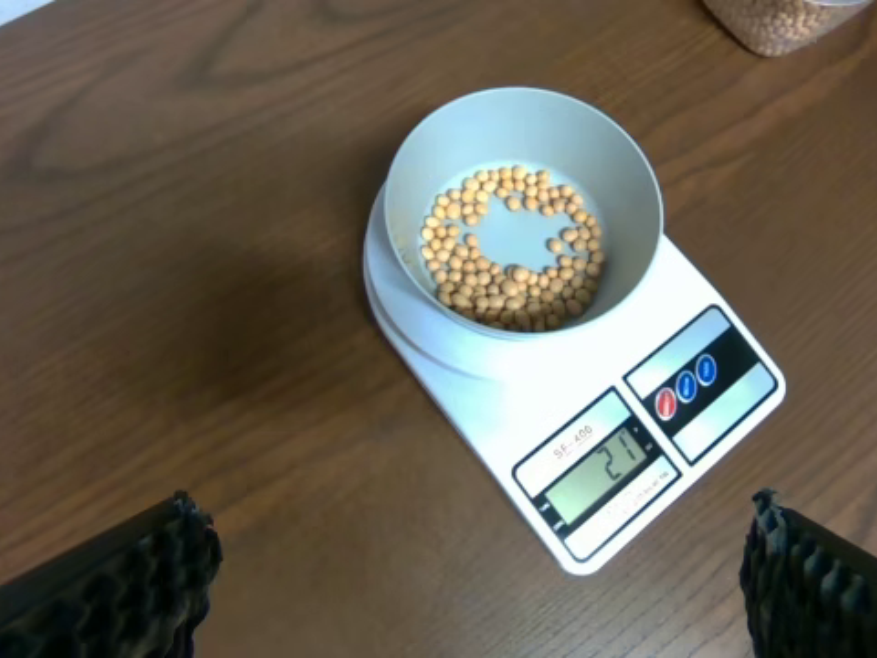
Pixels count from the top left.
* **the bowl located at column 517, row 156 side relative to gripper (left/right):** right
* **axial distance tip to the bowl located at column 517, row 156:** 9 inches
